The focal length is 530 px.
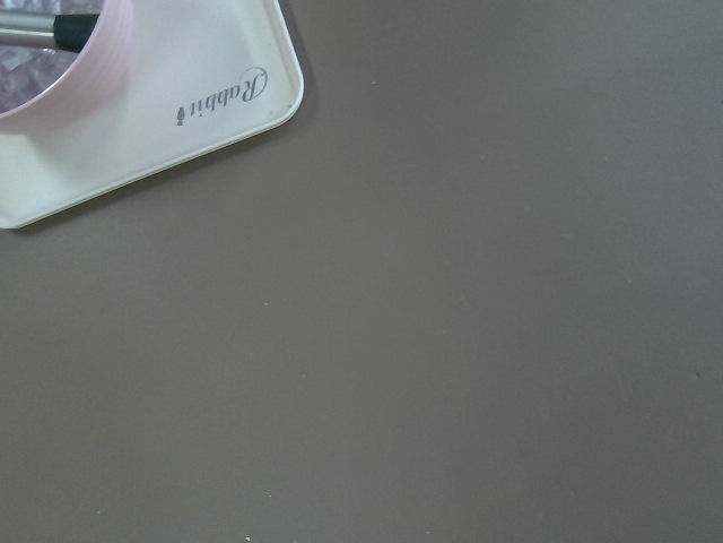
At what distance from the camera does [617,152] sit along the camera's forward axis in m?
0.410

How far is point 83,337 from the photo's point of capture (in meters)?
0.441

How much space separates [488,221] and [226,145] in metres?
0.226

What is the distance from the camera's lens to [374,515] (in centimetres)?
39.6

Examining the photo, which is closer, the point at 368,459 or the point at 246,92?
the point at 368,459

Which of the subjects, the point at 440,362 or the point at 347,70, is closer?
the point at 440,362

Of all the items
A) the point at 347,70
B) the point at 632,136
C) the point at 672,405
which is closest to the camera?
the point at 672,405

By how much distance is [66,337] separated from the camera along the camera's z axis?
44.3cm

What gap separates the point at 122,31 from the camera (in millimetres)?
419

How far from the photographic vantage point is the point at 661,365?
386 millimetres

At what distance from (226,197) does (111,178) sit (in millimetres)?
103

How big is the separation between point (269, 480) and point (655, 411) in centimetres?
29.4

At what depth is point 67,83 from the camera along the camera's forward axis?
0.378 metres

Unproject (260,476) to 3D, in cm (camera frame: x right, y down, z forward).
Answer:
(-7.9, 15.8, 41.0)

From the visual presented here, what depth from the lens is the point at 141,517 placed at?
1.366 feet

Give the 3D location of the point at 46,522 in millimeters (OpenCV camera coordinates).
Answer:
(-256, 201, 425)

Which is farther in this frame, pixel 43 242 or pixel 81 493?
pixel 43 242

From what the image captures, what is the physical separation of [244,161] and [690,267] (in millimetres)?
361

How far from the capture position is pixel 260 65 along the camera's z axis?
17.72 inches

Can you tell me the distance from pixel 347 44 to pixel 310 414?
309 millimetres

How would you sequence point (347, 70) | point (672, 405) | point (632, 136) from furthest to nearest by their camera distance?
point (347, 70) → point (632, 136) → point (672, 405)

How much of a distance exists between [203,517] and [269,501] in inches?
2.14

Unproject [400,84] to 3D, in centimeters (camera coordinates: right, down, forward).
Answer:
(3.2, -15.9, 43.8)
